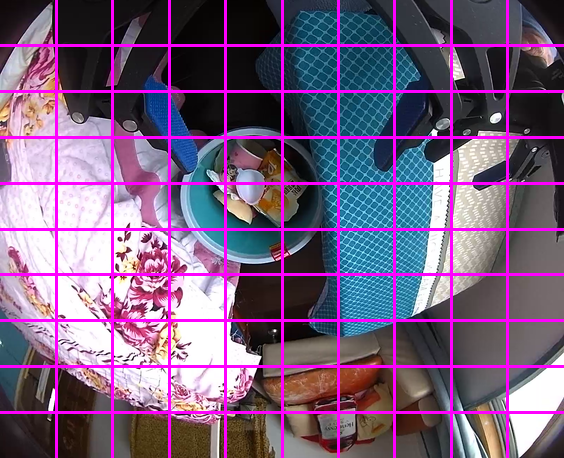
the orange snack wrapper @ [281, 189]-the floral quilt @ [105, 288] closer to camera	The floral quilt.
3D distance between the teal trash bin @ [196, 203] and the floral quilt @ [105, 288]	21 cm.
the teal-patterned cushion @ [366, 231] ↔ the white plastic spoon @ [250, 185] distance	21 cm.
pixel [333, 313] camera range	50 cm.
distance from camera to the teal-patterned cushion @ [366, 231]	31 cm.
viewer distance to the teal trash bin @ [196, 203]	36 cm.
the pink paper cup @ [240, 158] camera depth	35 cm.
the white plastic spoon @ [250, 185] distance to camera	37 cm.
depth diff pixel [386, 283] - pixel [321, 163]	13 cm.
